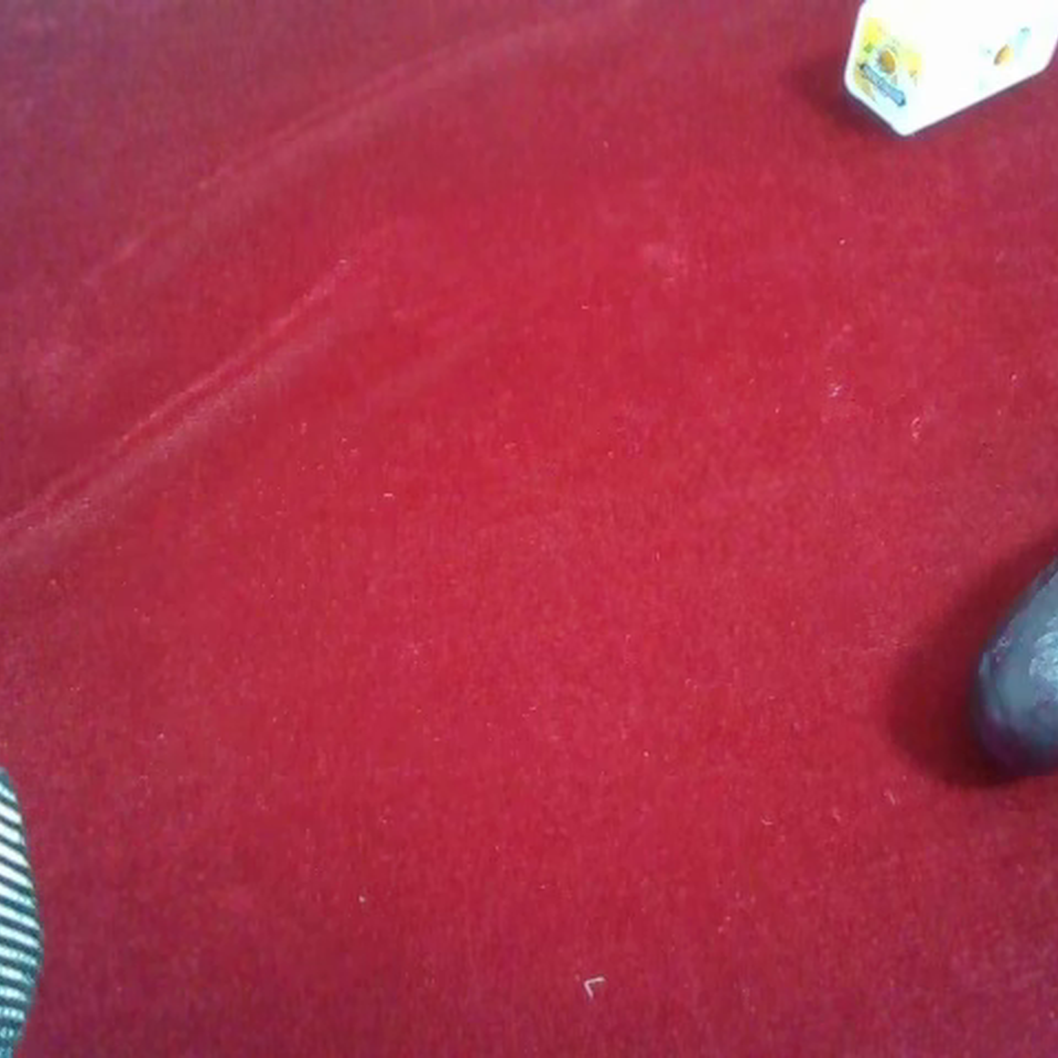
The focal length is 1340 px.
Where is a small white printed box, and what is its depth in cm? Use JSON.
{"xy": [946, 42], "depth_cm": 51.0}
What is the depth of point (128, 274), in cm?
49.2
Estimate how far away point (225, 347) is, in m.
0.474
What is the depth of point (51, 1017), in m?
0.346
